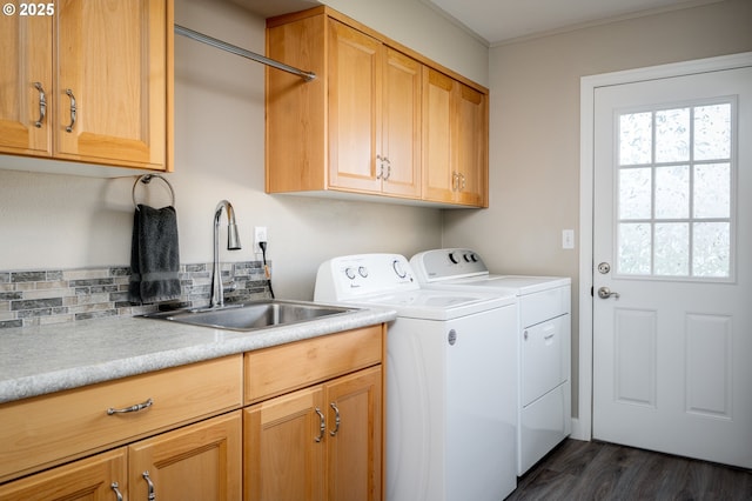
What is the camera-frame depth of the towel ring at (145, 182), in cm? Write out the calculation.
Edge pixels: (131, 192), (174, 192)
True size across the line of sight ~ 15.2 cm
Size in the image = 174 - 131 = 43 px
Focal length ~ 570 px
Depth = focal length * true size / size in the image = 570 * 15.2 / 43 = 201.5 cm
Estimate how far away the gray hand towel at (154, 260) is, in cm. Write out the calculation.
Edge pixels: (152, 207), (151, 303)
True size across the line of sight ~ 32.7 cm
Size in the image = sqrt((152 - 151)**2 + (303 - 207)**2) = 96 px
Depth = focal length * true size / size in the image = 570 * 32.7 / 96 = 194.2 cm
